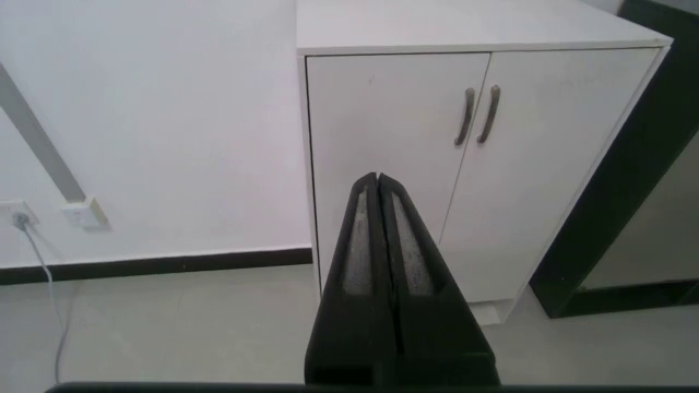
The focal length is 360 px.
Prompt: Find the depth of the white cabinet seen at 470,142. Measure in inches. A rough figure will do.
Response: 22

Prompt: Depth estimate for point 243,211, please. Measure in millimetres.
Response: 967

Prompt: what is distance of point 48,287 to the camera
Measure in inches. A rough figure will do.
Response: 41

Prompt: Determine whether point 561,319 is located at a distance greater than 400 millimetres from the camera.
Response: yes

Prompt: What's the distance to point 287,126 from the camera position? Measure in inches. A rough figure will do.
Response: 32

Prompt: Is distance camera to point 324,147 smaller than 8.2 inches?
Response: no

